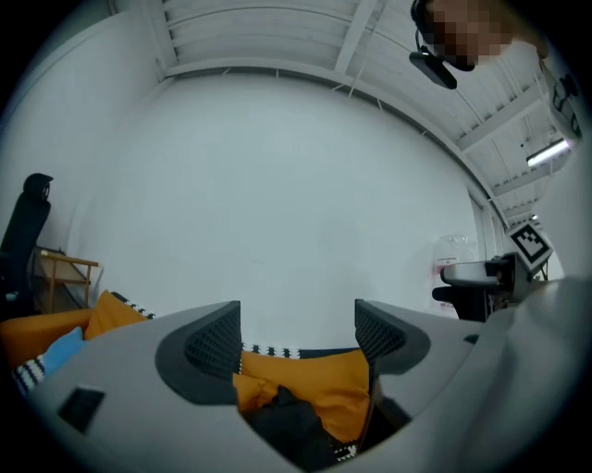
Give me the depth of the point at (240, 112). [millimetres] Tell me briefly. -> Estimated at 745 mm.
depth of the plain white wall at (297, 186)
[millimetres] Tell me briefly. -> 705 mm.
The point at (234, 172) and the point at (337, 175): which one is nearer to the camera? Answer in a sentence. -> The point at (234, 172) is the nearer one.
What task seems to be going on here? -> Possibly handling the orange and black cloth, but it isn't clear.
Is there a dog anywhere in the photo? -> No, there isn't.
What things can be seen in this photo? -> Gripper jaws, orange and black cloth, white walls, an orange seat, a wooden-framed chair, a ceiling light and a black-and-white marker.
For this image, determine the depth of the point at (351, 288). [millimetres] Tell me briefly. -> About 644 mm.
